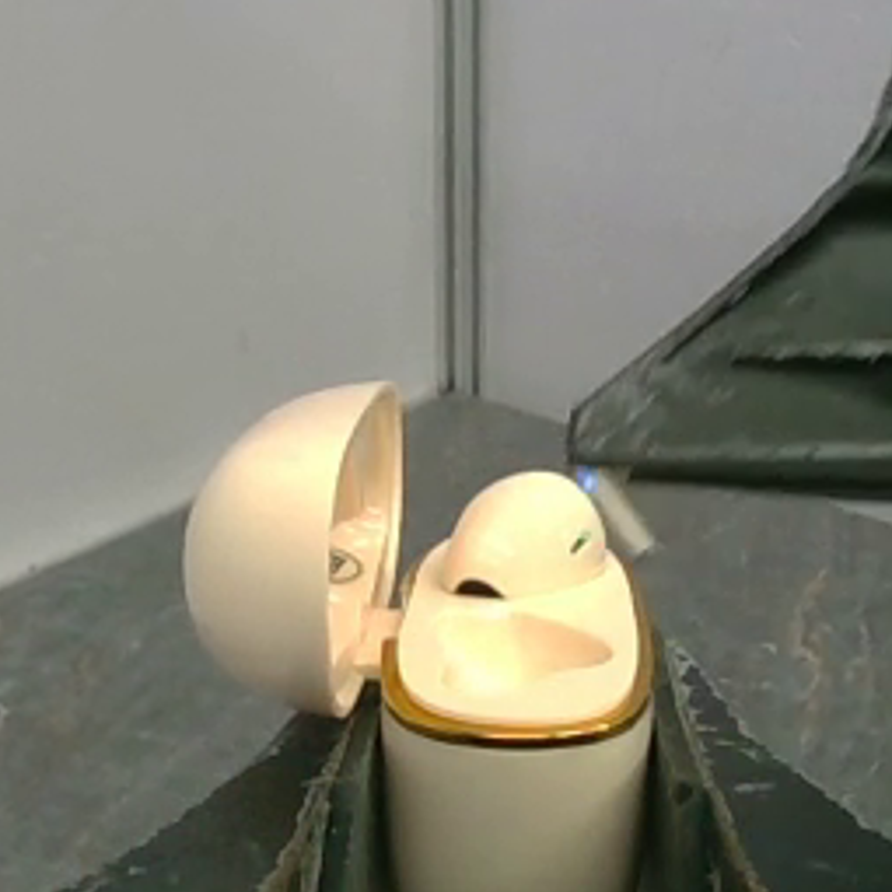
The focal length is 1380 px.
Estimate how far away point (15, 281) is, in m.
0.791
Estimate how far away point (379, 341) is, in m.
1.059
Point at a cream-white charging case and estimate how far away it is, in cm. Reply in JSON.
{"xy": [508, 659], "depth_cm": 11.2}
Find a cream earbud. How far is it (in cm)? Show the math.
Location: (533, 536)
Edge pixels: (452, 535), (603, 535)
Apparent span = 603 - 452 = 151 px
Real span ≈ 1.4 cm
Distance = focal length · real span / apparent span = 1380 · 1.4 / 151 = 12.8 cm
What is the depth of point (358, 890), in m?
0.095
